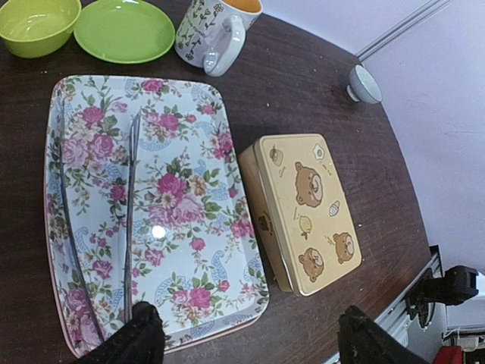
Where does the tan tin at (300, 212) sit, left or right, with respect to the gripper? Right.
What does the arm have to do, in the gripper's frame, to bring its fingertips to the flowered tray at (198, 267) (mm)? 56 mm to the left, 93 mm down, 136 mm forward.
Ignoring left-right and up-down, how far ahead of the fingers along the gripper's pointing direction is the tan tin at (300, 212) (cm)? 19.0 cm.
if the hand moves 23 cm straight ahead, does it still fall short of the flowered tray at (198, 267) No.
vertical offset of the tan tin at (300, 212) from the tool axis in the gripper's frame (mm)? 57 mm down.
